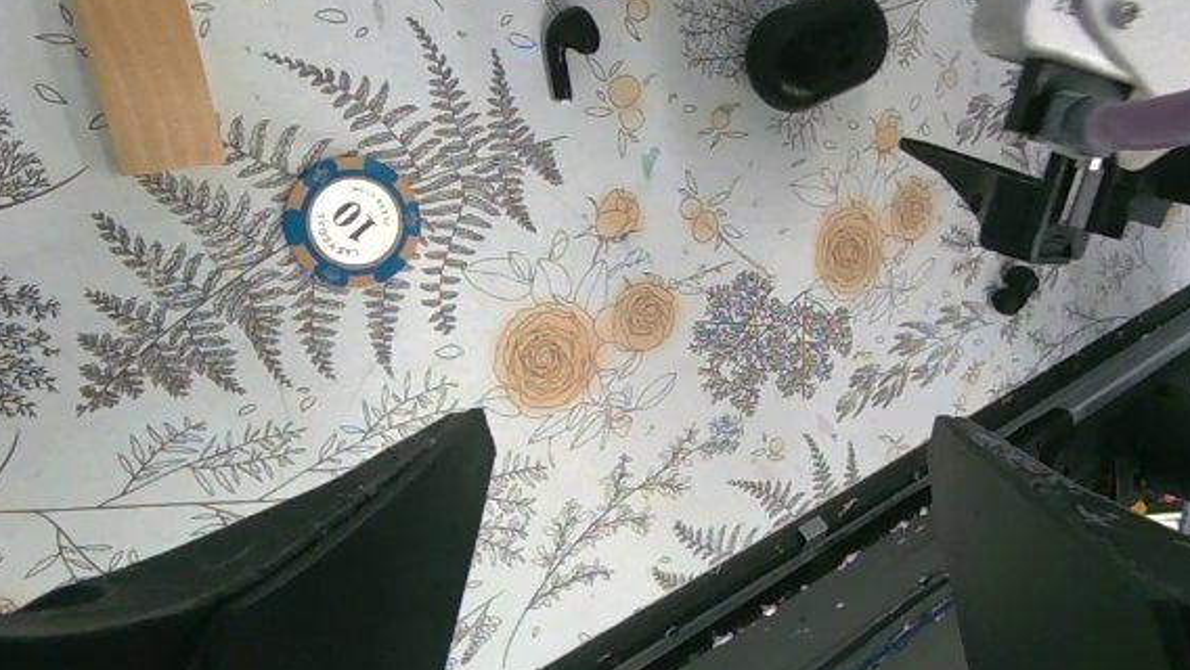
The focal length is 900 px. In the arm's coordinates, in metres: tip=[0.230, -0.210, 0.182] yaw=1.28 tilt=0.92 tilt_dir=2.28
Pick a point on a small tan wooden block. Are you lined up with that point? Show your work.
Small tan wooden block: pixel (145, 70)
Spot straight below the gripper: (396, 315)
Gap right in the image ≈ -0.066 m
Gap up in the image ≈ 0.070 m
Image right, in the arm's axes = (cos(yaw), sin(yaw)) = (cos(1.28), sin(1.28)) = (0.287, 0.958)
Image up, in the arm's axes = (-sin(yaw), cos(yaw)) = (-0.958, 0.287)
Move = gap right * image right + gap up * image up = -0.066 * (0.287, 0.958) + 0.070 * (-0.958, 0.287) = (-0.086, -0.043) m
New position = tip + move = (0.230, -0.210) + (-0.086, -0.043) = (0.144, -0.253) m
Length of the move = sqrt((-0.086)^2 + (-0.043)^2) = 0.096 m
Lined up (within 0.02 m)? 0.096 >= 0.02, so no
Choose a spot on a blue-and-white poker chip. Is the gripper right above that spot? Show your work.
Blue-and-white poker chip: pixel (348, 220)
Spot straight below the gripper: (396, 315)
Gap right in the image ≈ -0.014 m
Gap up in the image ≈ 0.030 m
Image right, in the arm's axes = (cos(yaw), sin(yaw)) = (cos(1.28), sin(1.28)) = (0.287, 0.958)
Image up, in the arm's axes = (-sin(yaw), cos(yaw)) = (-0.958, 0.287)
Move = gap right * image right + gap up * image up = -0.014 * (0.287, 0.958) + 0.030 * (-0.958, 0.287) = (-0.033, -0.005) m
New position = tip + move = (0.230, -0.210) + (-0.033, -0.005) = (0.197, -0.215) m
Length of the move = sqrt((-0.033)^2 + (-0.005)^2) = 0.033 m
Lined up (within 0.02 m)? 0.033 >= 0.02, so no
